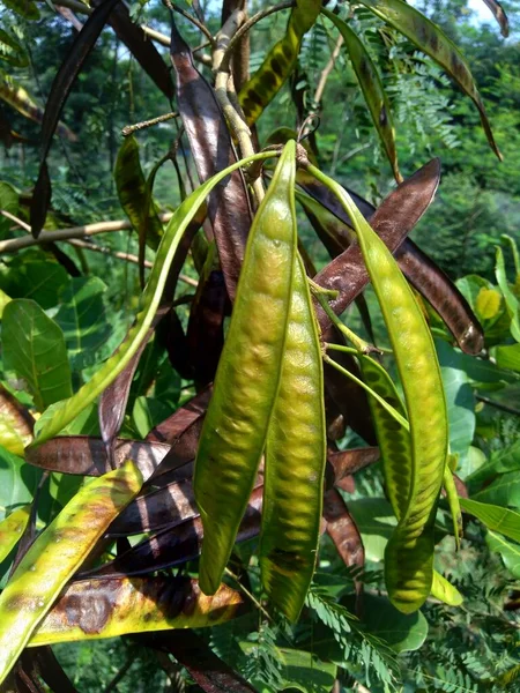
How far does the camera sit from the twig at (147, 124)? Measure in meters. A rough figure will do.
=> 0.42 m
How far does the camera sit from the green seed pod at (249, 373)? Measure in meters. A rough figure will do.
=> 0.33 m
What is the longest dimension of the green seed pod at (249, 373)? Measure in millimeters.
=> 133 mm
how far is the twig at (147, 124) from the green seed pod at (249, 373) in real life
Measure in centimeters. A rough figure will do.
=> 14 cm
